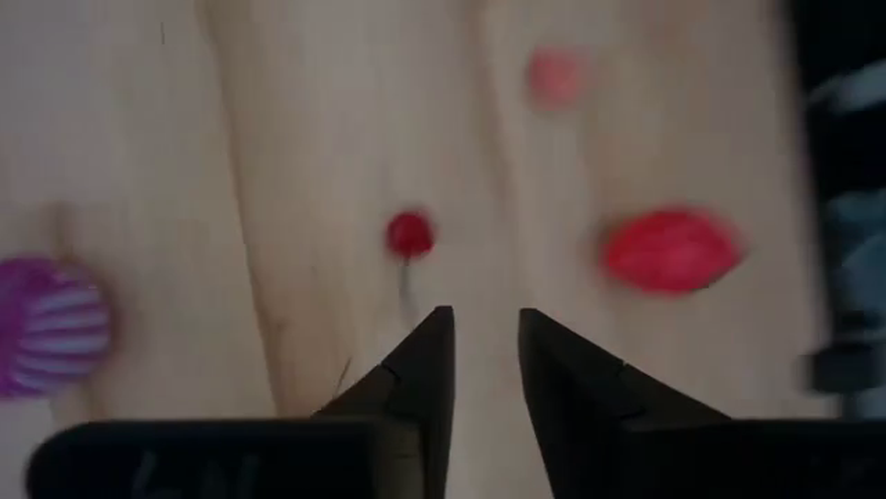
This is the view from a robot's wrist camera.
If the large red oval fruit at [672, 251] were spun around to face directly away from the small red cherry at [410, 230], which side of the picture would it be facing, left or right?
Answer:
right
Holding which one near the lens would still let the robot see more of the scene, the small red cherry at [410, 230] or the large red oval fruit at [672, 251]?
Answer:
the small red cherry
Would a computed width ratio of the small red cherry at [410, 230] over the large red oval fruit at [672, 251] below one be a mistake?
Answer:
no
